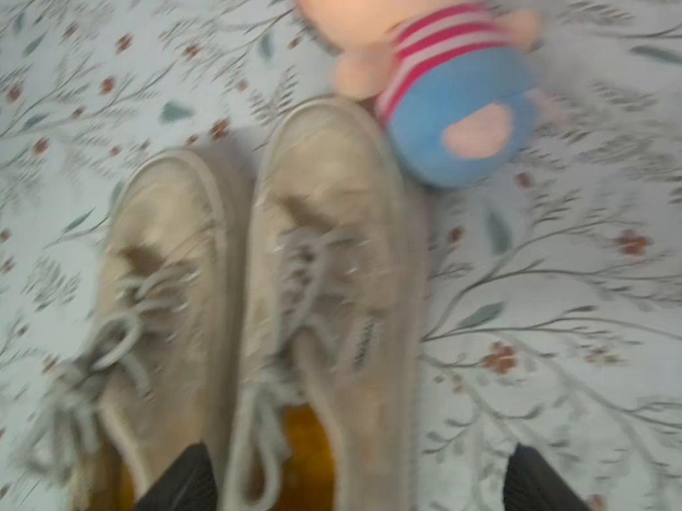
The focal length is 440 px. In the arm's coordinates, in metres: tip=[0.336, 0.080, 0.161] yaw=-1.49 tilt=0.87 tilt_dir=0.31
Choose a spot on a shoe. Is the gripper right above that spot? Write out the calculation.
Shoe: at (319, 470)
Spot straight below the gripper: (436, 435)
Error right in the image ≈ -0.042 m
Error up in the image ≈ -0.010 m
Image right, in the arm's axes = (cos(yaw), sin(yaw)) = (cos(-1.49), sin(-1.49)) = (0.081, -0.997)
Image up, in the arm's axes = (-sin(yaw), cos(yaw)) = (0.997, 0.081)
Move = error right × image right + error up × image up = -0.042 × (0.081, -0.997) + (-0.010) × (0.997, 0.081) = (-0.013, 0.041) m
Goal = tip + move = (0.336, 0.080) + (-0.013, 0.041) = (0.323, 0.121) m
Distance to move = √((-0.013)² + 0.041²) = 0.043 m
Lined up (within 0.02 m)? 0.043 ≥ 0.02, so no
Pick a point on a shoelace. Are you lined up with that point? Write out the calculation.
Shoelace: at (306, 263)
Spot straight below the gripper: (436, 435)
Error right in the image ≈ -0.052 m
Error up in the image ≈ 0.074 m
Image right, in the arm's axes = (cos(yaw), sin(yaw)) = (cos(-1.49), sin(-1.49)) = (0.081, -0.997)
Image up, in the arm's axes = (-sin(yaw), cos(yaw)) = (0.997, 0.081)
Move = error right × image right + error up × image up = -0.052 × (0.081, -0.997) + 0.074 × (0.997, 0.081) = (0.070, 0.058) m
Goal = tip + move = (0.336, 0.080) + (0.070, 0.058) = (0.406, 0.138) m
Distance to move = √(0.070² + 0.058²) = 0.091 m
Lined up (within 0.02 m)? 0.091 ≥ 0.02, so no
